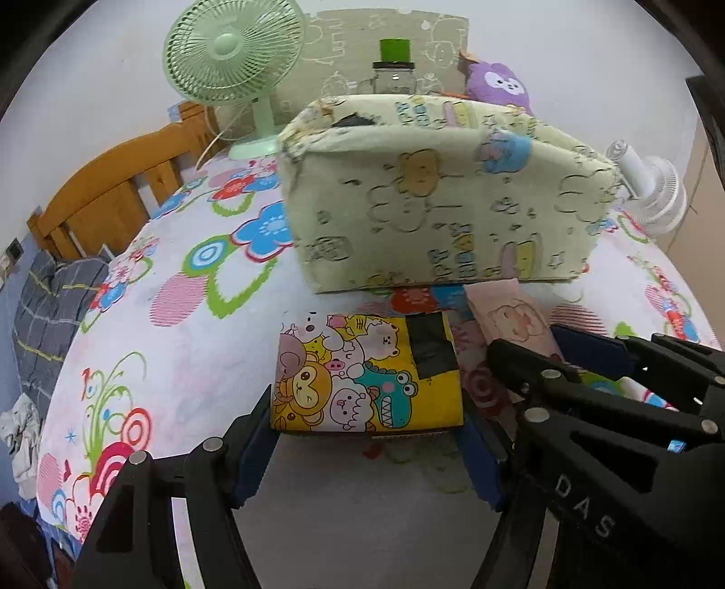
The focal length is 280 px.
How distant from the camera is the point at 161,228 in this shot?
0.260 metres

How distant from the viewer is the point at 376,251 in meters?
0.139

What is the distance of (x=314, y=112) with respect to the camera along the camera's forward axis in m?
0.157

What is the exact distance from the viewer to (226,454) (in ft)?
0.225

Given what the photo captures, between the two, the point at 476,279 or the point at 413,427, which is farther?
the point at 476,279

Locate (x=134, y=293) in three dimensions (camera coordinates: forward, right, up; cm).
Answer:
(18.9, -21.1, 2.1)

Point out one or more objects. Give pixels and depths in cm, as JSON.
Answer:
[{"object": "yellow cartoon-printed pack", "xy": [368, 375], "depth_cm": 10.3}]

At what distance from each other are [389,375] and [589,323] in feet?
0.497

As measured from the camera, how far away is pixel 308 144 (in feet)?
0.299

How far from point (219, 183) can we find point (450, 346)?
0.376 metres

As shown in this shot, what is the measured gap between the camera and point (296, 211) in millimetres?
118

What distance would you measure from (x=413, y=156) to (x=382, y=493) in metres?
0.139

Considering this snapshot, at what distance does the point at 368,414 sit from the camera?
9.6 cm

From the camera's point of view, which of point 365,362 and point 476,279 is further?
point 476,279

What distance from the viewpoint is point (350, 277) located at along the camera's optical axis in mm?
155

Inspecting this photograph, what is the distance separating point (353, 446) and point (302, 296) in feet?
0.317

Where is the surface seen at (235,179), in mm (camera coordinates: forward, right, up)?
(321, -179, 189)

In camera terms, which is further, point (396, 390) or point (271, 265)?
point (271, 265)
